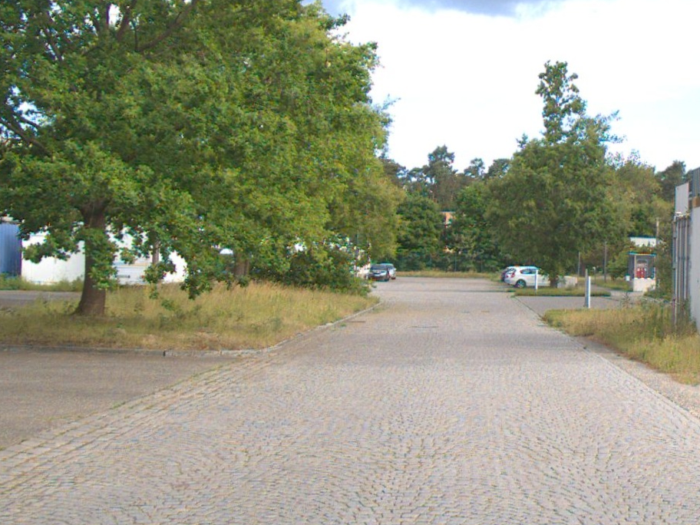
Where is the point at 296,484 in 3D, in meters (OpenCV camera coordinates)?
(-0.37, 1.51, 8.96)

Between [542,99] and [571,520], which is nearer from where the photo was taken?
[571,520]

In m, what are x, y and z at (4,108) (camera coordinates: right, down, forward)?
(-5.92, -2.54, 22.32)

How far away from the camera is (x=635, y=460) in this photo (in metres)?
9.89

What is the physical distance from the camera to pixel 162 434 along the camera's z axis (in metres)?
11.8

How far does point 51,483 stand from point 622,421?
5.77 m

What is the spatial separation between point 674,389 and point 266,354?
878 centimetres

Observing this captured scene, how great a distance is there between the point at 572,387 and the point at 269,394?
3.85 meters

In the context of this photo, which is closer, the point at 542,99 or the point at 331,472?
the point at 331,472

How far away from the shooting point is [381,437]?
37.5 feet

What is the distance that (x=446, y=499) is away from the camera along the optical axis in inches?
322

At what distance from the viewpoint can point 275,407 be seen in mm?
14150

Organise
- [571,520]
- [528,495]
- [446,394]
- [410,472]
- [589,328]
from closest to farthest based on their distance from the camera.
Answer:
[571,520]
[528,495]
[410,472]
[446,394]
[589,328]

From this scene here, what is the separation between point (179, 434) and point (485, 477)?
3734mm

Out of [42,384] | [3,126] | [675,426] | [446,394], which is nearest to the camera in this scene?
[675,426]

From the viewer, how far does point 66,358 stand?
69.0 ft

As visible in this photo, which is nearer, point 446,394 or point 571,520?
point 571,520

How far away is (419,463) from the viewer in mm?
9866

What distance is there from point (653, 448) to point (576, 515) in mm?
3104

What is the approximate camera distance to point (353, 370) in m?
19.3

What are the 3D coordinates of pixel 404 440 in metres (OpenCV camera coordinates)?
(0.49, 1.52, 11.12)

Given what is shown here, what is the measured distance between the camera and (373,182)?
49778 mm

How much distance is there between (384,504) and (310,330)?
20.9 meters
